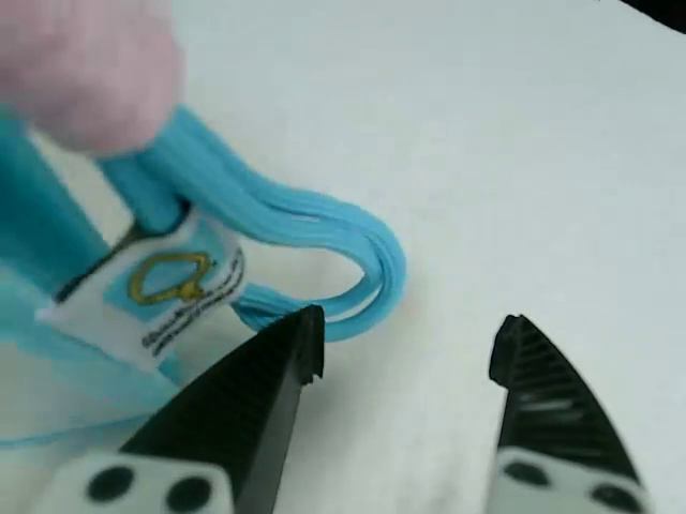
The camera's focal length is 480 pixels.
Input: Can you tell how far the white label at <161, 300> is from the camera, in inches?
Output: Around 4in
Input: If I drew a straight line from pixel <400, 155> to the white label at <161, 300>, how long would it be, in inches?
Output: Around 5in
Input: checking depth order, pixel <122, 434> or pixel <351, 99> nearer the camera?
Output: Pixel <122, 434>
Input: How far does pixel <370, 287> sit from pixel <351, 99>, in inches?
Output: Around 4in
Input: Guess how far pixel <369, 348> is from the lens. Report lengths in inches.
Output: Around 7in
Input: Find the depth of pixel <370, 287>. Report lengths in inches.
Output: Around 6in
